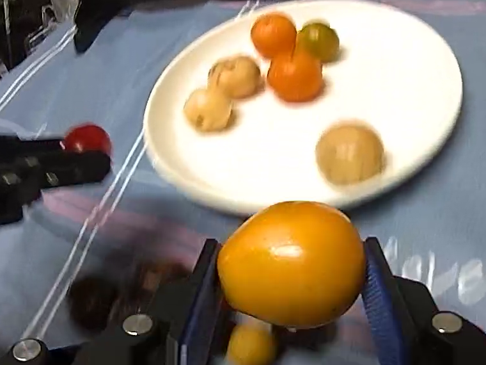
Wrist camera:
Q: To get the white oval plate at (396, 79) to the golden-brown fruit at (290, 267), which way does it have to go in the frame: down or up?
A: down
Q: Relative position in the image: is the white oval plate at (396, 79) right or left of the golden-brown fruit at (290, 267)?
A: right
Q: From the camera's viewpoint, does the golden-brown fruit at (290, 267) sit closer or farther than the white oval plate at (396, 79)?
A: closer
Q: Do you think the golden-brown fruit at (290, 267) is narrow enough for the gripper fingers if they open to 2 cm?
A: no
